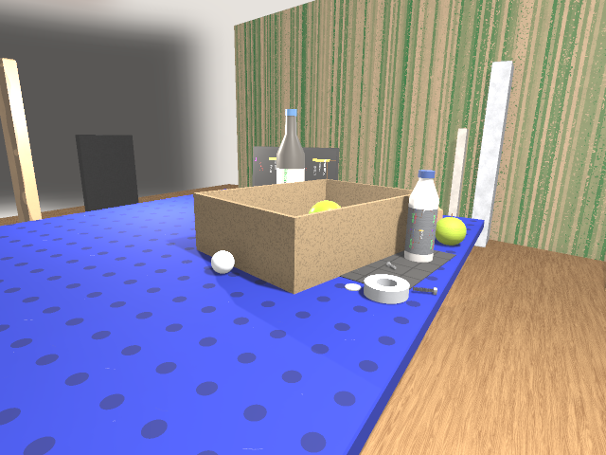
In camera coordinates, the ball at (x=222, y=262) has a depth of 61.8 cm.
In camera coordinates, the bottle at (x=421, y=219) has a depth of 69.0 cm.
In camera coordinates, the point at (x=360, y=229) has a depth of 65.3 cm.
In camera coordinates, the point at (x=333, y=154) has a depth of 127.1 cm.
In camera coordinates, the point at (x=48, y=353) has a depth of 40.3 cm.
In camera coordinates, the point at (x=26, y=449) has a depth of 28.1 cm.
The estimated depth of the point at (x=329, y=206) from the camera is 69.8 cm.
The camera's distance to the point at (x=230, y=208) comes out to 64.9 cm.
